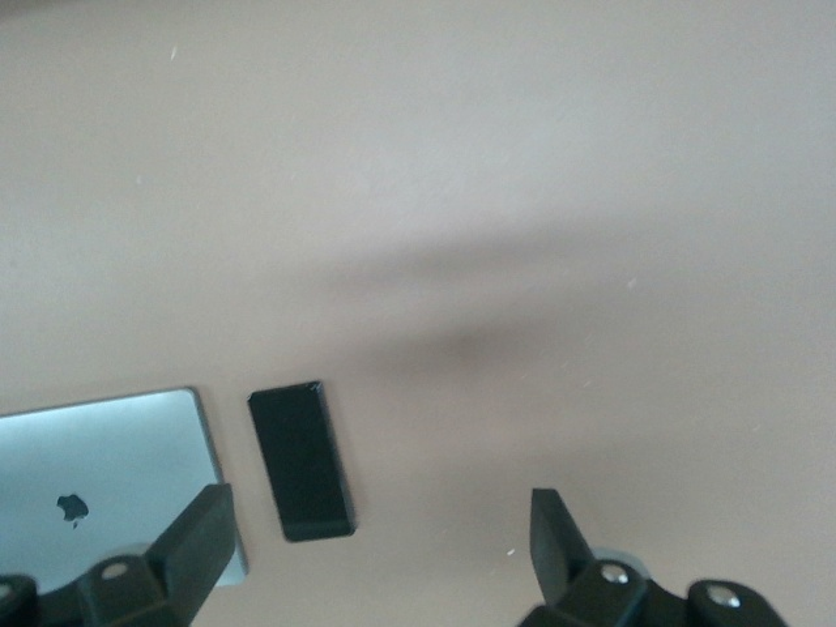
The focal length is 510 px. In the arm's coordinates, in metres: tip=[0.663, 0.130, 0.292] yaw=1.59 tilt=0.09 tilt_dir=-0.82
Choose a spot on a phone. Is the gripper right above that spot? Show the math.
Phone: at (291, 418)
Spot straight below the gripper: (428, 323)
Gap right in the picture ≈ -0.130 m
Gap up in the picture ≈ -0.091 m
Picture right, in the arm's axes = (cos(yaw), sin(yaw)) = (cos(1.59), sin(1.59)) = (-0.019, 1.000)
Picture up, in the arm's axes = (-sin(yaw), cos(yaw)) = (-1.000, -0.019)
Move = gap right · picture right + gap up · picture up = -0.130 · (-0.019, 1.000) + (-0.091) · (-1.000, -0.019) = (0.093, -0.128) m
New position = tip + move = (0.663, 0.130) + (0.093, -0.128) = (0.756, 0.002) m
Length of the move = √(0.093² + (-0.128)²) = 0.158 m
Lined up (within 0.02 m)? 0.158 ≥ 0.02, so no
